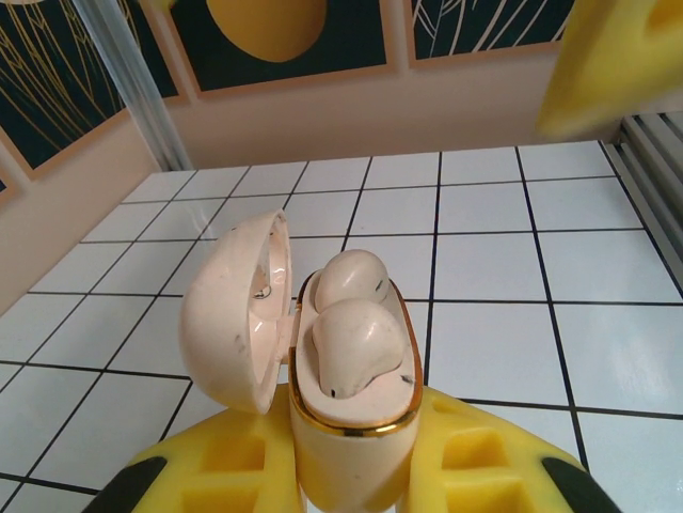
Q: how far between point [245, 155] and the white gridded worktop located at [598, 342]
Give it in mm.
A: About 613 mm.
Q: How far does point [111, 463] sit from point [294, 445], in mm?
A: About 330 mm.
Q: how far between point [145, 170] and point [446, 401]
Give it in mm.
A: About 769 mm.
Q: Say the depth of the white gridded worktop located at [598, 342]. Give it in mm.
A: About 321 mm.
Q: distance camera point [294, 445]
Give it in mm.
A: About 69 mm.
